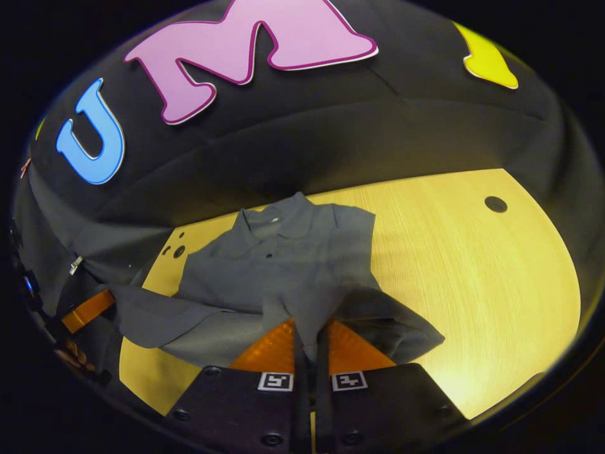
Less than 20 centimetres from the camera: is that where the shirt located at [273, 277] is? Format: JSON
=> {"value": false}
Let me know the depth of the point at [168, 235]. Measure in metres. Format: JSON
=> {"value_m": 0.675}
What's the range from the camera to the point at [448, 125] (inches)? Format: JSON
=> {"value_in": 10.0}
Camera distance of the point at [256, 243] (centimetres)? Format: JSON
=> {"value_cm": 42.1}
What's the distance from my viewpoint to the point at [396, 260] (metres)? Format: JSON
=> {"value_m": 0.292}
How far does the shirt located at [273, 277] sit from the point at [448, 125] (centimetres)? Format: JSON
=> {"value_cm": 45.2}
